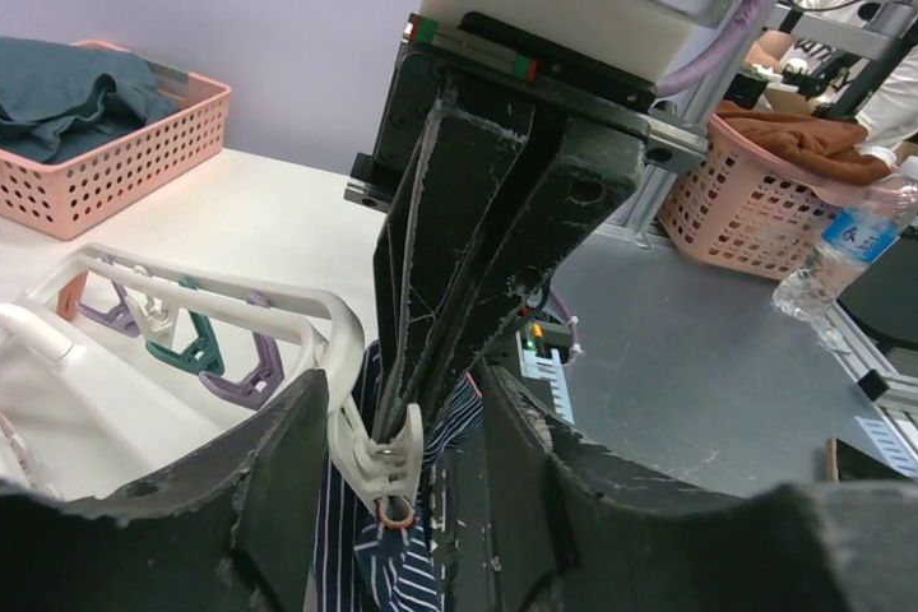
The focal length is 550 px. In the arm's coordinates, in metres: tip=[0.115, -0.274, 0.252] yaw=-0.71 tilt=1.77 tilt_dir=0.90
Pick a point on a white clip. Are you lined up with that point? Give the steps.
White clip: at (378, 468)
Spot straight below the gripper: below the picture
Gap right in the picture ~ -0.001 m
Gap up in the picture ~ 0.002 m
Picture right, in the arm's axes = (cos(yaw), sin(yaw)) = (cos(-0.71), sin(-0.71)) = (0.758, -0.652)
Picture up, in the arm's axes = (-sin(yaw), cos(yaw)) = (0.652, 0.758)
Move = gap right * picture right + gap up * picture up = -0.001 * (0.758, -0.652) + 0.002 * (0.652, 0.758) = (0.001, 0.002) m
Target = tip + move = (0.115, -0.274) + (0.001, 0.002) = (0.116, -0.272) m
Distance to move = sqrt(0.001**2 + 0.002**2) = 0.002 m
Lined up (within 0.02 m)? 0.002 < 0.02, so yes
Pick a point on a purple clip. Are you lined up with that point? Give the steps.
Purple clip: at (107, 318)
Spot straight below the gripper: below the picture
Gap right in the picture ~ -0.208 m
Gap up in the picture ~ 0.237 m
Picture right, in the arm's axes = (cos(yaw), sin(yaw)) = (cos(-0.71), sin(-0.71)) = (0.758, -0.652)
Picture up, in the arm's axes = (-sin(yaw), cos(yaw)) = (0.652, 0.758)
Move = gap right * picture right + gap up * picture up = -0.208 * (0.758, -0.652) + 0.237 * (0.652, 0.758) = (-0.003, 0.315) m
Target = tip + move = (0.115, -0.274) + (-0.003, 0.315) = (0.112, 0.041) m
Distance to move = sqrt((-0.003)**2 + 0.315**2) = 0.315 m
Lined up (within 0.02 m)? 0.315 >= 0.02, so no
